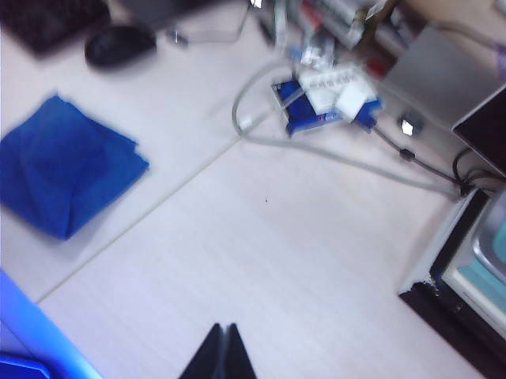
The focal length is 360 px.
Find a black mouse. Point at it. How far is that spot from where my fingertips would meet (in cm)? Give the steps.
Where the fingertips would meet: at (223, 328), depth: about 9.6 cm
Black mouse: at (118, 43), depth: about 53.7 cm
Forward = object depth - fingertip depth = 53.7 - 9.6 = 44.1 cm
Right of the fingertips: about -19.7 cm
Down from the fingertips: about -25.2 cm
Distance = sqrt(forward^2 + right^2 + down^2) = sqrt(44.1^2 + (-19.7)^2 + (-25.2)^2) = 54.5 cm
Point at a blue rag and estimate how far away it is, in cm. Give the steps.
Position in the image: (66, 165)
Edge pixels: (12, 209), (105, 127)
Apparent size = sqrt((105 - 12)^2 + (209 - 127)^2) = 124 px
Actual size: about 15.6 cm
Depth = focal length * actual size / apparent size = 360 * 15.6 / 124 = 45.3 cm
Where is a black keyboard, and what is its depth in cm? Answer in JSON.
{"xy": [41, 23], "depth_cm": 52.2}
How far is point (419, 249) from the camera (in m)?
0.559
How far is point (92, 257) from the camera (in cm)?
43.4
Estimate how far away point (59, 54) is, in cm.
54.1
